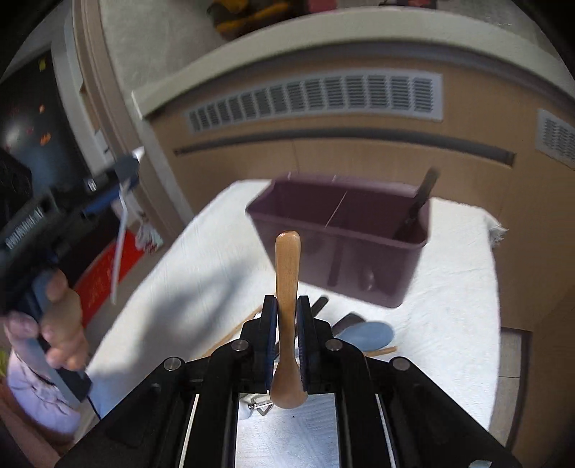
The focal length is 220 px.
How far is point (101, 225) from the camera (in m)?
1.545
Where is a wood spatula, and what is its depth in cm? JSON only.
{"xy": [286, 284], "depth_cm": 9.6}
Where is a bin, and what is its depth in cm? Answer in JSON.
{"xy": [344, 245], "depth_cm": 19.0}
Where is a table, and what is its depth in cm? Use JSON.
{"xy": [449, 288], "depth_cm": 21.8}
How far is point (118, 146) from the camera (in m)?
0.516
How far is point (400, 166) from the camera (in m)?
0.345
